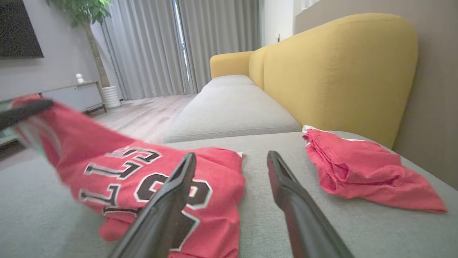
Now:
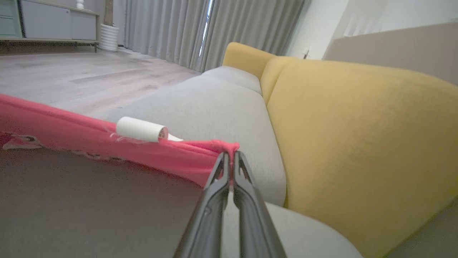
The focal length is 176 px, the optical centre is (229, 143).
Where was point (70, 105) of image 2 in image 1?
hidden
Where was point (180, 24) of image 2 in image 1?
[163, 61]
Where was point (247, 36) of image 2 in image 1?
[222, 47]
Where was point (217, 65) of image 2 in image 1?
[206, 81]
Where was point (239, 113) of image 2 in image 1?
[247, 99]
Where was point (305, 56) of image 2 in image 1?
[278, 40]
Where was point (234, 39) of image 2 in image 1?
[212, 54]
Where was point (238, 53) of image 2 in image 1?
[222, 62]
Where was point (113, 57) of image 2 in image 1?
[121, 111]
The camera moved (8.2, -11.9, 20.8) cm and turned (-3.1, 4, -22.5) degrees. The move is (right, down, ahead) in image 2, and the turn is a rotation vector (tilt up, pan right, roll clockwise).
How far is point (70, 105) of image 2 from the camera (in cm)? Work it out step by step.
Match in image 1: hidden, so can't triangulate
Depth by eye: about 108.1 cm
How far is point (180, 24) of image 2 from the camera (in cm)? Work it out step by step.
Match in image 1: (163, 61)
Lens distortion: small
Without the rotation = (163, 61) rotated by (3.1, -4, 22.5) degrees = (187, 25)
Parallax in x = 187 - 180 = 7 px, too small to triangulate
Depth by eye: about 306.0 cm
